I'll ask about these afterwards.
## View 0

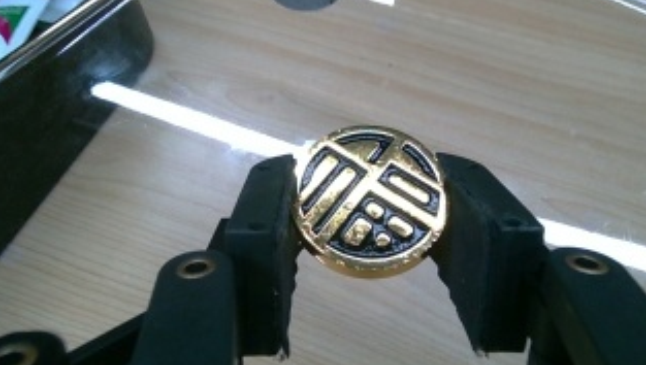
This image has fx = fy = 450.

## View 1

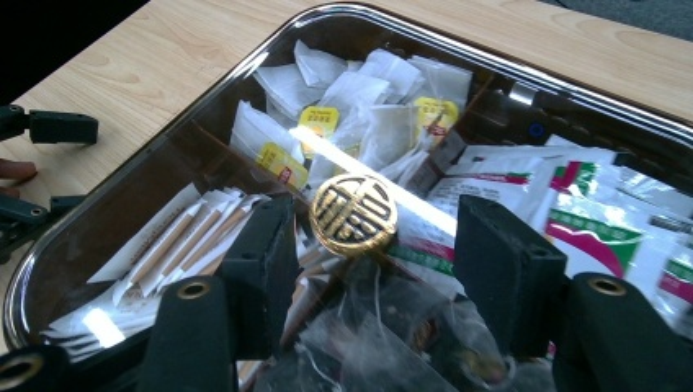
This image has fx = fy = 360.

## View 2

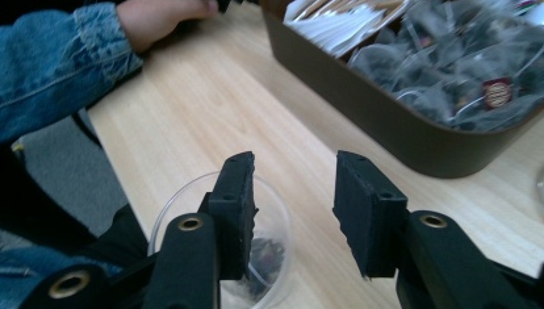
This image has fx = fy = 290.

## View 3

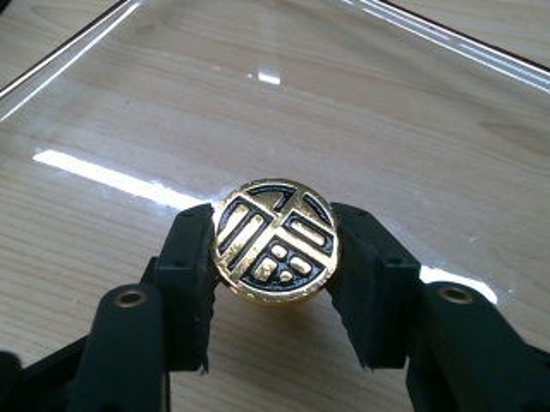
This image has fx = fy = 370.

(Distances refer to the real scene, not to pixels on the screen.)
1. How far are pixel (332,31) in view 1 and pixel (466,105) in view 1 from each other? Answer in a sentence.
That's roughly 10 centimeters.
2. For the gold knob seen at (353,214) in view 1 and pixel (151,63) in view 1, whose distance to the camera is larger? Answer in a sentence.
Pixel (151,63) in view 1 is the farther one.
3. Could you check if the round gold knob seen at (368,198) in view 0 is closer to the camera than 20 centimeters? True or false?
True.
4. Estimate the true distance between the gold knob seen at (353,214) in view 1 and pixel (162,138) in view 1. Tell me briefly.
Roughly 13 centimeters.
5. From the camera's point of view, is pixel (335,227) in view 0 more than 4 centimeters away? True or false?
True.
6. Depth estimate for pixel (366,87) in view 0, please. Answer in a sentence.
It's roughly 26 centimeters from the lens.
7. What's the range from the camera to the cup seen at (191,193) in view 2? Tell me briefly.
Maybe 25 centimeters.
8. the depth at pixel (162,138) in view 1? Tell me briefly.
20 centimeters.
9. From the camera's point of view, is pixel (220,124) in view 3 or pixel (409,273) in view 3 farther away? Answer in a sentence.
The more distant is pixel (220,124) in view 3.
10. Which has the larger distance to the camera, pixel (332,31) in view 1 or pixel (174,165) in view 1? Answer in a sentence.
Pixel (332,31) in view 1 is further.
